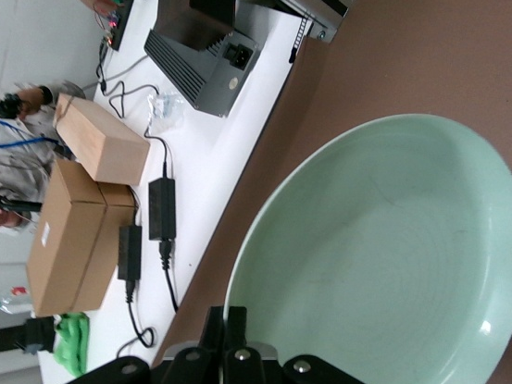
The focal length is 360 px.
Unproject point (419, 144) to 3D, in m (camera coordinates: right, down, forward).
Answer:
(0.078, -0.023, 0.172)

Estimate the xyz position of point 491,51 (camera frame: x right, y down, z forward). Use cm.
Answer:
(18.8, -11.3, 28.9)

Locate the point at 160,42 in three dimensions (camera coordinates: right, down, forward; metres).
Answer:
(-0.163, -0.253, 0.601)

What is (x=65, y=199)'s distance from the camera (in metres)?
0.657

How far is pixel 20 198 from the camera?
1.336m

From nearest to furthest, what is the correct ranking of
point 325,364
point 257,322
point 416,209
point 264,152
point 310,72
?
point 325,364
point 257,322
point 416,209
point 310,72
point 264,152

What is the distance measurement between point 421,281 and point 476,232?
0.040m

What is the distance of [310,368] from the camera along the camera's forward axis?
0.353ft

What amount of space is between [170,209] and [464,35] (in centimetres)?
47.7

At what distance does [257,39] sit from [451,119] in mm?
304

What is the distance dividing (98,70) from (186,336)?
78.6cm

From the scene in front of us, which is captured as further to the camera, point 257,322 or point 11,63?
point 11,63

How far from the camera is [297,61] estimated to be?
436mm

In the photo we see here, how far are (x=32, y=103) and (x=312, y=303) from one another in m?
1.485

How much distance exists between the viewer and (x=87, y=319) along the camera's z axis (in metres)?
0.847

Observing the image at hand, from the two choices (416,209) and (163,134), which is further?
(163,134)

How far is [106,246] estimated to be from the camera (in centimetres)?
71.9

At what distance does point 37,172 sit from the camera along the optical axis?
53.93 inches

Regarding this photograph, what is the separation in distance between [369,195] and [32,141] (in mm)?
1506

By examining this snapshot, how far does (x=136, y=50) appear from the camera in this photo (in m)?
0.810

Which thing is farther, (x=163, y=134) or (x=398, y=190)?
(x=163, y=134)

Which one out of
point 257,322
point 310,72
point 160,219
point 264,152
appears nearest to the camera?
point 257,322

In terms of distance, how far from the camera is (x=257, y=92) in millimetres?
497
